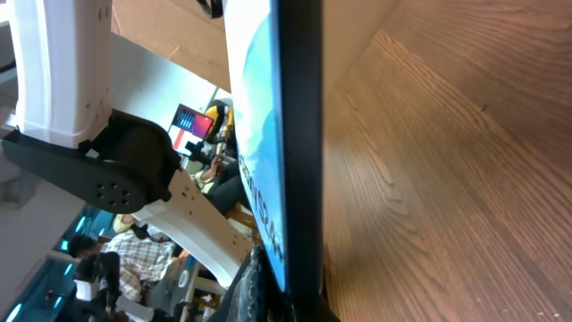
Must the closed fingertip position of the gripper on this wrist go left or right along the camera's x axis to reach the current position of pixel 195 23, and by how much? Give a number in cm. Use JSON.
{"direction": "left", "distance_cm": 22.6}

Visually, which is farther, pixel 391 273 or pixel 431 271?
pixel 391 273

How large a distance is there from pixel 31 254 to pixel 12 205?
2.455ft

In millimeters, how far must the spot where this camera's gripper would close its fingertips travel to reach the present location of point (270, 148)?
52

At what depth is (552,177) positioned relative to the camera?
27.7 centimetres

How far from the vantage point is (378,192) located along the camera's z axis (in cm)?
48.6

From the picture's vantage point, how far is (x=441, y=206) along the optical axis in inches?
14.51

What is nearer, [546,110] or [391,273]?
[546,110]

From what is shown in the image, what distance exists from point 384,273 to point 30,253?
5287 millimetres

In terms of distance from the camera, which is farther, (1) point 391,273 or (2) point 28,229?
(2) point 28,229

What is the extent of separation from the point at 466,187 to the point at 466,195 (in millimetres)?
11

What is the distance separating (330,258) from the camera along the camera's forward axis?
1.708 feet

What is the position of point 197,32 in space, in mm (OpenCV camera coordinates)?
(-225, -331, 754)

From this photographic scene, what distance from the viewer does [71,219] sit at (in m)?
4.433

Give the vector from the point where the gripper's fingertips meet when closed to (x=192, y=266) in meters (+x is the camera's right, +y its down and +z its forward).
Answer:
(-0.507, 0.566, 1.522)

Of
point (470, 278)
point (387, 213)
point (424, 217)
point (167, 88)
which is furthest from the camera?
point (167, 88)

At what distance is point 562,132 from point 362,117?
369mm

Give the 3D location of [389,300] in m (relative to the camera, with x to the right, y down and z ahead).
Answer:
(0.138, 0.183, 0.377)

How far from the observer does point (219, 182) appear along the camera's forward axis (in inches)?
73.67

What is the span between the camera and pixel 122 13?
2.416 ft

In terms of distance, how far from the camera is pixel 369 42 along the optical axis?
76.9 centimetres

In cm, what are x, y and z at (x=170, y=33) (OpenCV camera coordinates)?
(-29.7, -33.1, 75.7)

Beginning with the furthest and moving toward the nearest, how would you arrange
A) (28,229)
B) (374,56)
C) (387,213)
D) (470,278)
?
(28,229)
(374,56)
(387,213)
(470,278)

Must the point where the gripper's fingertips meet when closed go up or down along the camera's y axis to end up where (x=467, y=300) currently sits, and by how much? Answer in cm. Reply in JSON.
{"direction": "down", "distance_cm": 11.0}

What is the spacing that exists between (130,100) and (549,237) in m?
4.137

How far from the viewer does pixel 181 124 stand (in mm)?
2532

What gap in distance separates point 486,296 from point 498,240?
0.057 meters
